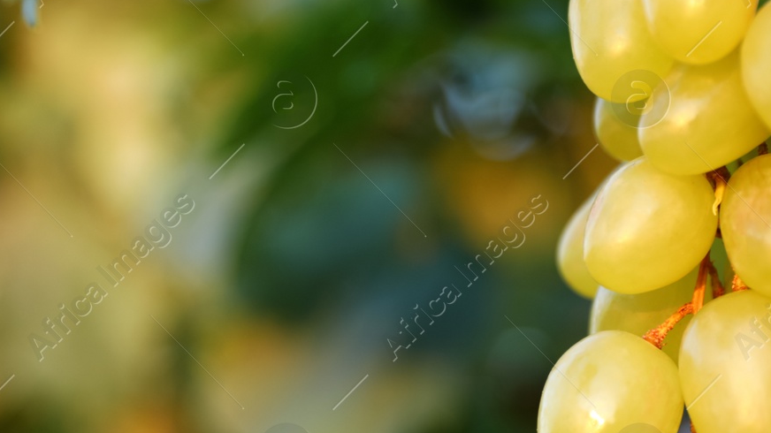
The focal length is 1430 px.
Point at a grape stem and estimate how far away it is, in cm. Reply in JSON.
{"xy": [690, 306], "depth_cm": 19.6}
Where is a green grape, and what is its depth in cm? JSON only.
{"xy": [753, 383], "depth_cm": 17.5}
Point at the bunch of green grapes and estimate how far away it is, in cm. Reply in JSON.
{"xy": [736, 193], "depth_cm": 18.5}
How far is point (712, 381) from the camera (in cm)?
17.9
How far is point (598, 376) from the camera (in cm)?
18.1
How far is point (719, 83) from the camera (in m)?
0.18
